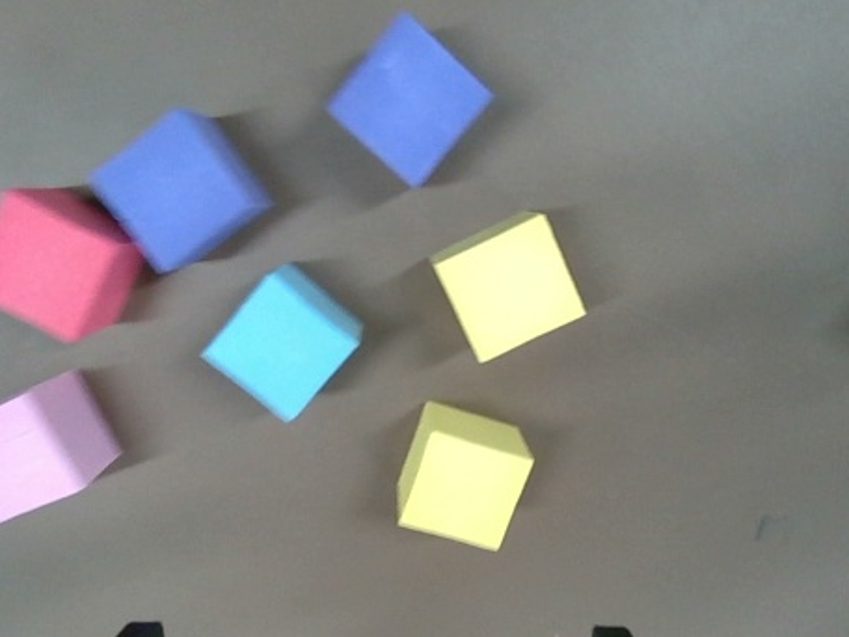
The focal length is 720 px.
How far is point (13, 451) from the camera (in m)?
0.40
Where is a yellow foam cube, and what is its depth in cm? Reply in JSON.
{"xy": [505, 278], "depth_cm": 38.5}
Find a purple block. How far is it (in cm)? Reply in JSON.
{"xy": [30, 451], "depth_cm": 40.1}
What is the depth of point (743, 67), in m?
0.42
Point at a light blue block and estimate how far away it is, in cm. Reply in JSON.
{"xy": [287, 339], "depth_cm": 38.8}
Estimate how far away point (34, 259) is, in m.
0.37
